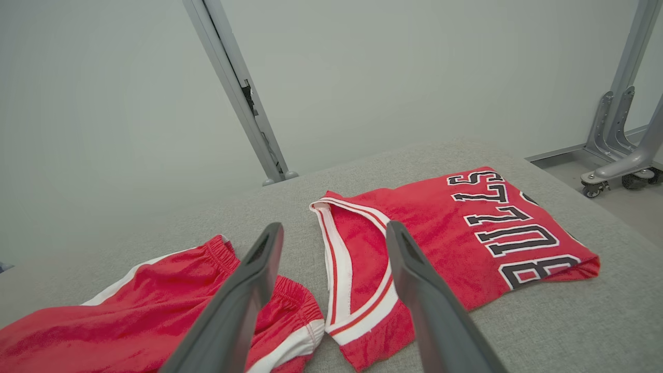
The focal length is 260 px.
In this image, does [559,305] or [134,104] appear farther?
[134,104]

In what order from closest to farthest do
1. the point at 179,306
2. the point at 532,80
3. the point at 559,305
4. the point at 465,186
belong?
the point at 559,305
the point at 179,306
the point at 465,186
the point at 532,80

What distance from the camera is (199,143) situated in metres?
0.656

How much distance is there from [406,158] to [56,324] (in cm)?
45.6

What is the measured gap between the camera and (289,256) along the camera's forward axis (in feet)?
0.917

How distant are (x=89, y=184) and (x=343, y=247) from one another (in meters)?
0.805

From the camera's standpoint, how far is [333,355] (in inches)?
7.60

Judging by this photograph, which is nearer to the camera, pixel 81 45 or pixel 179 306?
pixel 179 306

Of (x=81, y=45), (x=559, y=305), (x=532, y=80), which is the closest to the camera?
(x=559, y=305)

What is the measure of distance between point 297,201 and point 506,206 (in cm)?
25.5

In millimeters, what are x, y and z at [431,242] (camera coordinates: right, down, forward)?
(87, 30, 219)

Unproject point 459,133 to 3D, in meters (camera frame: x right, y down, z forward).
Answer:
(0.366, -0.213, 0.725)

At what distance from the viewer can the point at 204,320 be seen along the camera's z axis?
62 mm

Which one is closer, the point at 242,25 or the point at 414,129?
the point at 242,25

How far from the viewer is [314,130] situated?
682 mm

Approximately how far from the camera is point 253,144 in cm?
68.1

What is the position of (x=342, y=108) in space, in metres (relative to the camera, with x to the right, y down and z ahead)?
(0.029, -0.257, 0.654)

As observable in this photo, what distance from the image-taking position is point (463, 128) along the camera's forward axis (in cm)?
71.6

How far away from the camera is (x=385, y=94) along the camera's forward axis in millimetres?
643

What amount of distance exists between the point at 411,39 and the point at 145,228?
0.674m

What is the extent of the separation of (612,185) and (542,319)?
0.835m

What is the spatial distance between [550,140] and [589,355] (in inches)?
33.41

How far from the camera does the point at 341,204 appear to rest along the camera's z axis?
0.895 feet
